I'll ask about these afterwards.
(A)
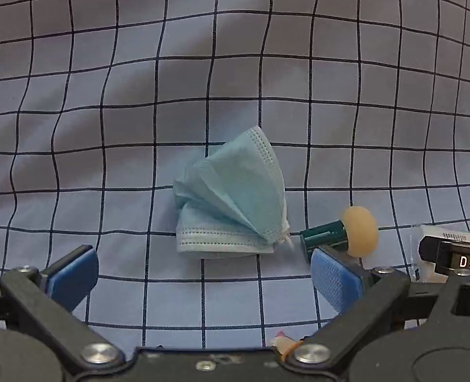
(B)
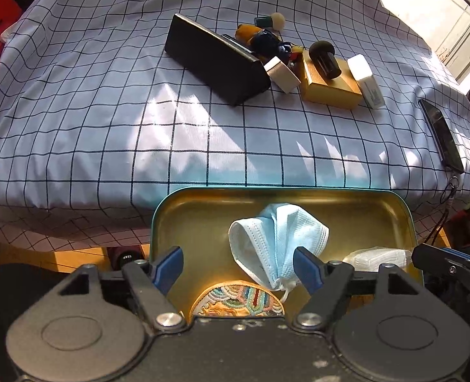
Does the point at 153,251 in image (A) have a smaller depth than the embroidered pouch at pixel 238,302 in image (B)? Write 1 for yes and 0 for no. 0
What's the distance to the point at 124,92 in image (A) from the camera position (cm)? 23.5 centimeters
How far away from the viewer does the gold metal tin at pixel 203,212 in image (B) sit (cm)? 23.6 centimeters
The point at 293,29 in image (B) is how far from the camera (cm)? 39.4 centimeters
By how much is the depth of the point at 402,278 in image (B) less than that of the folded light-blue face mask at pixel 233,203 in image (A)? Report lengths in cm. 18.3 centimeters
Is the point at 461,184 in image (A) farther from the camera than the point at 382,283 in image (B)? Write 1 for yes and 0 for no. 1
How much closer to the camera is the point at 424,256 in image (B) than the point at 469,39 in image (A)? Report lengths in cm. 12.5 centimeters
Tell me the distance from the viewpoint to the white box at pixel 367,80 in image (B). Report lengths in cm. 26.7 centimeters
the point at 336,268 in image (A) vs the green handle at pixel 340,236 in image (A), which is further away The green handle at pixel 340,236 in image (A)
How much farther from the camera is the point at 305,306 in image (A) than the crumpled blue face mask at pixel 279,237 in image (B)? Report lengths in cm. 3.6 centimeters
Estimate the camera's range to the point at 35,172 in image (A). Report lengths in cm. 24.1 centimeters
